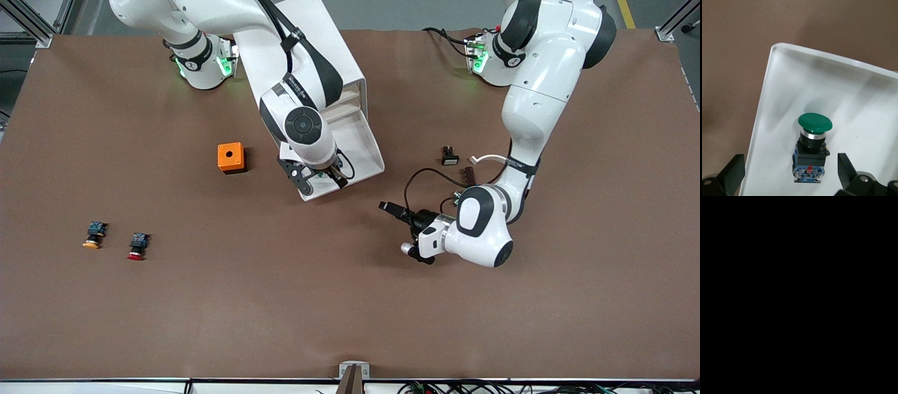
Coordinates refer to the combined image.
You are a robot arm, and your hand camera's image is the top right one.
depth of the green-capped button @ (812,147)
17.4 centimetres
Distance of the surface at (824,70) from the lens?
18.4 centimetres
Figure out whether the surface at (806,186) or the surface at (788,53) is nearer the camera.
The surface at (788,53)
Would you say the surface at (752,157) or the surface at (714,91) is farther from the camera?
The surface at (714,91)
